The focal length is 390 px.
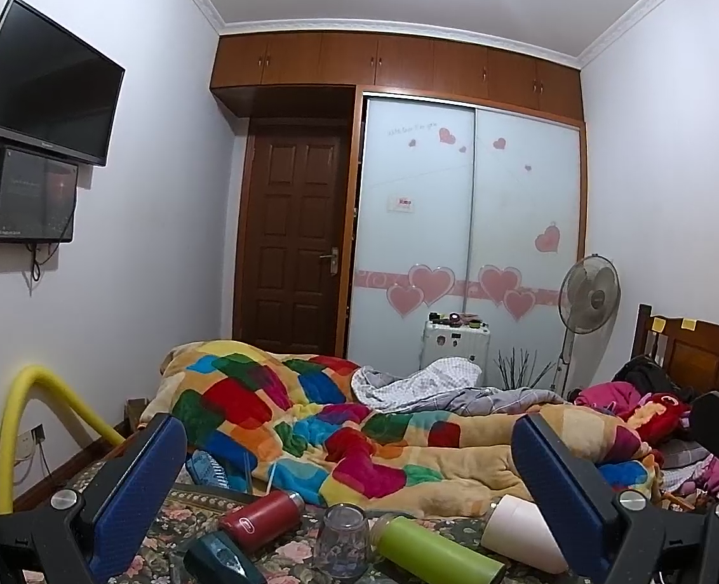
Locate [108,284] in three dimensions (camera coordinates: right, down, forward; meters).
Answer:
(-1.094, -0.041, 1.454)

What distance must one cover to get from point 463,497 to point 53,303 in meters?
1.430

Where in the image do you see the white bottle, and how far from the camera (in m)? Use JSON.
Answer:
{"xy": [523, 532], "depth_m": 0.390}

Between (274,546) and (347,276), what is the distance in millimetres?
1918

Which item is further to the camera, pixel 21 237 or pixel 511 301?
pixel 511 301

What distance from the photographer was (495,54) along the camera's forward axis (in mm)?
2123

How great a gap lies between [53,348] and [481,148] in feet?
7.988

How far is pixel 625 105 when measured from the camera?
5.362 ft

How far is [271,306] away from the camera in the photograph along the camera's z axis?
115.74 inches

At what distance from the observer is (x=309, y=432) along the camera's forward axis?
953 mm

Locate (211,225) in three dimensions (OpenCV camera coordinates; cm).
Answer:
(-104.6, -48.1, 260.4)

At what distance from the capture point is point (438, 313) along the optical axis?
231.0 cm

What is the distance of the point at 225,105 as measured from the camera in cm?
251.3

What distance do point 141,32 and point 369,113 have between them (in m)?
1.422

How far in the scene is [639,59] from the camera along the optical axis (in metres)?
1.404

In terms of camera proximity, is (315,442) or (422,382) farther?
(422,382)

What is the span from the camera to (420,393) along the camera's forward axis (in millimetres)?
1176

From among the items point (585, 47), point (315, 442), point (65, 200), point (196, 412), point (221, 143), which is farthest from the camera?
point (221, 143)
